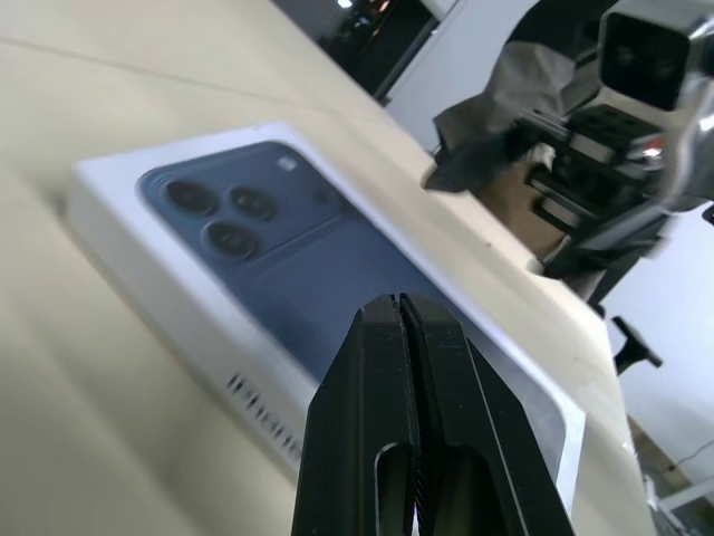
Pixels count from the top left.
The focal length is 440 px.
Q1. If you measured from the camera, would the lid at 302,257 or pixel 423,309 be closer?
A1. pixel 423,309

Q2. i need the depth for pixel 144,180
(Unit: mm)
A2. 140 millimetres

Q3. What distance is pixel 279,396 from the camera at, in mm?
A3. 118 millimetres

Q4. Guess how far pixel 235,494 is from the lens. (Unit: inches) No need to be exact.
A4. 4 inches

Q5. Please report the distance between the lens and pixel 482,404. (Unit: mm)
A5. 63 millimetres

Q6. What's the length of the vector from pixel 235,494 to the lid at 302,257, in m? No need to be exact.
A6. 0.08 metres

